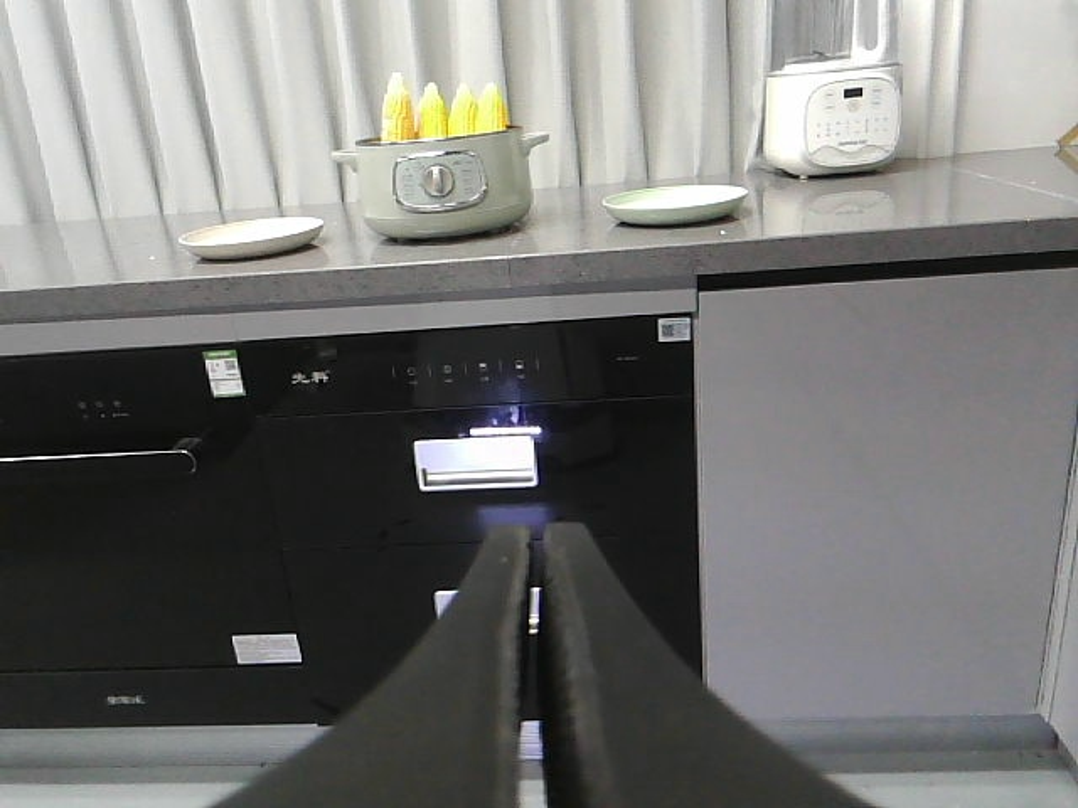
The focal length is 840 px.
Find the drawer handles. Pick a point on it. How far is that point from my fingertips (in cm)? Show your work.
Where the fingertips would meet: at (539, 588), depth ≈ 12.0 cm
Drawer handles: at (479, 463), depth ≈ 113.4 cm
Forward = object depth - fingertip depth = 113.4 - 12.0 = 101.4 cm
Right of the fingertips ≈ -8.2 cm
Down from the fingertips ≈ 8.5 cm
Distance = √(forward² + right² + down²) = √(101.4² + (-8.2)² + 8.5²) = 102.1 cm
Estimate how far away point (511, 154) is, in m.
1.13
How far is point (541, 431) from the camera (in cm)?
111.0
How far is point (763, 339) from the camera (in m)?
1.04
